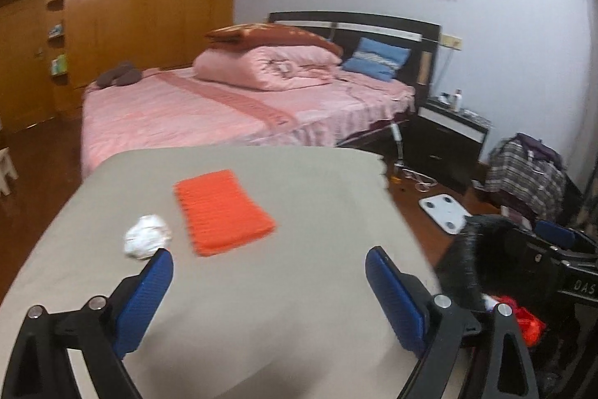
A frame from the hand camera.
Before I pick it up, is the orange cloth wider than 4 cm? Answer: yes
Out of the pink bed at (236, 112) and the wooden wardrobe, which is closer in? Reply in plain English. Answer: The pink bed is closest.
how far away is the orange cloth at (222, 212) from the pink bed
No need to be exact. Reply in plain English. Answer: About 66 cm apart.
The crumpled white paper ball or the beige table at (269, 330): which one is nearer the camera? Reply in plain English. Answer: The beige table, by the look of it.
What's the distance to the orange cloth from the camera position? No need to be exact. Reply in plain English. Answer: Approximately 33 cm.
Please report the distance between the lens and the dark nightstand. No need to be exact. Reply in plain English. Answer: About 123 cm from the camera.
